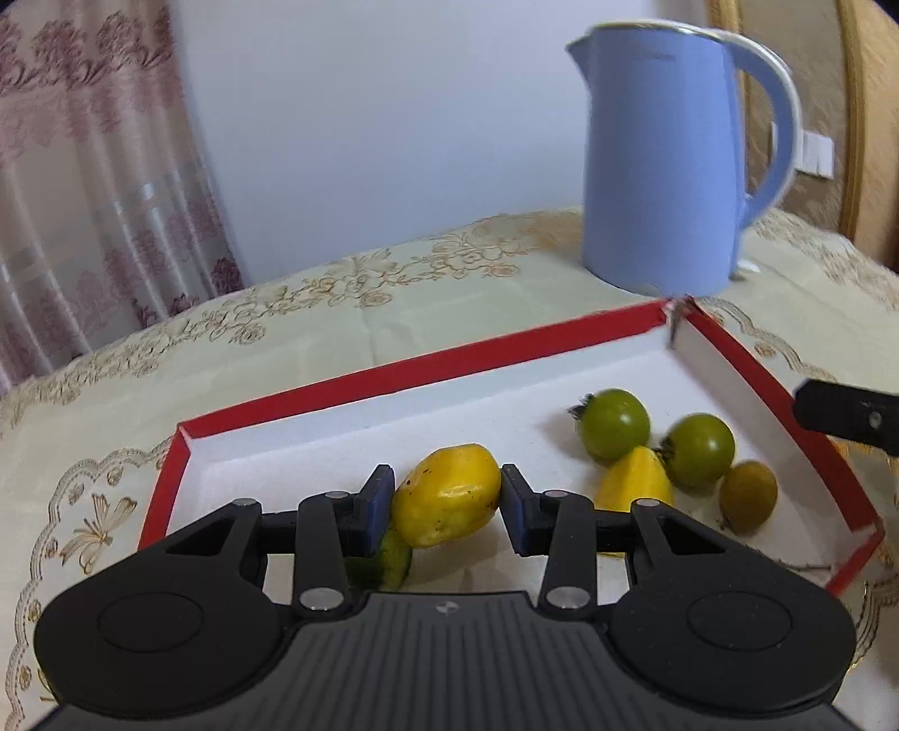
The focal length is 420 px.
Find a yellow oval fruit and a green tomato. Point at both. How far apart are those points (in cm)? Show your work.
Yellow oval fruit: pixel (448, 498), depth ≈ 12.9 cm
Green tomato: pixel (613, 420), depth ≈ 17.7 cm
Gap across the image ≈ 7.6 cm
Depth gap = 17.7 - 12.9 = 4.8 cm
Total distance = √(gap across the image² + depth gap²) = √(7.6² + 4.8²) = 9.0 cm
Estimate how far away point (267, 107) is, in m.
0.82
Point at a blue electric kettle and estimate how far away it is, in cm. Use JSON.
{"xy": [669, 206], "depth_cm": 27.9}
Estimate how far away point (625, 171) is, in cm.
28.4
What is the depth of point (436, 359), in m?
0.23
